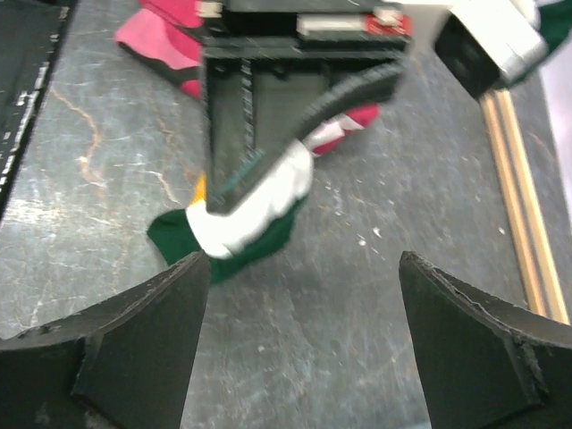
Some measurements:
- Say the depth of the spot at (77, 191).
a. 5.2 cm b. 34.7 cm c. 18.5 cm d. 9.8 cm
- b
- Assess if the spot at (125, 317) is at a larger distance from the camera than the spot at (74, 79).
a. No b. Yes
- a
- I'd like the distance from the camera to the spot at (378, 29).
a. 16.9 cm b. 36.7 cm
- a
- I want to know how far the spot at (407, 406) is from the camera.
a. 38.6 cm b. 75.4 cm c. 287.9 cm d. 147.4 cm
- a
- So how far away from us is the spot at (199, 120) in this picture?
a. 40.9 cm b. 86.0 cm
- a
